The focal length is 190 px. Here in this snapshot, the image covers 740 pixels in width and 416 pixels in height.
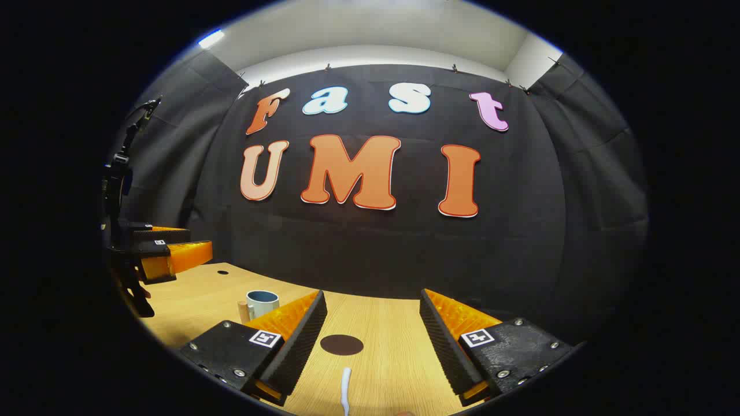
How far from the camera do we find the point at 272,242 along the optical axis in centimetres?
71.2

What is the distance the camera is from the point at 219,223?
68.7 cm

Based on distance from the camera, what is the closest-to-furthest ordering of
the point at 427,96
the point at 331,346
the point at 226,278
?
the point at 331,346, the point at 226,278, the point at 427,96

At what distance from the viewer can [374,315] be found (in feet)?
1.557

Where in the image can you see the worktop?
(393, 358)

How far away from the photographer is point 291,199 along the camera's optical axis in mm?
708

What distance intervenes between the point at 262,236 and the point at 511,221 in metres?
1.060

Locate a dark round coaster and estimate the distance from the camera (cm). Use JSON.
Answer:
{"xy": [341, 345], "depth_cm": 30.0}

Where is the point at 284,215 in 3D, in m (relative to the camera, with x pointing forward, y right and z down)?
(0.710, -0.368, 0.012)

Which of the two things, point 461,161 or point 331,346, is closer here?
point 331,346

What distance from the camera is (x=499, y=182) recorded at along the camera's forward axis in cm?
59.9

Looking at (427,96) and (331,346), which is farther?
(427,96)

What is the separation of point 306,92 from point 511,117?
106.1 centimetres

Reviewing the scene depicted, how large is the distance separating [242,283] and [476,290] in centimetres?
91.2

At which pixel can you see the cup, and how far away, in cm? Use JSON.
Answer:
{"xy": [262, 303], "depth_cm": 28.0}

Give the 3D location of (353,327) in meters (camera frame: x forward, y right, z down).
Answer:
(0.392, -0.049, 0.335)

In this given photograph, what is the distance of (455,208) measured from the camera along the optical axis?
2.037 feet

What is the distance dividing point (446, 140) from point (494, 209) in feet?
1.177

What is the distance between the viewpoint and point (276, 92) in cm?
76.0

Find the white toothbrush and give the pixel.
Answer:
[344,390]

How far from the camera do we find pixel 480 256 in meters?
0.603
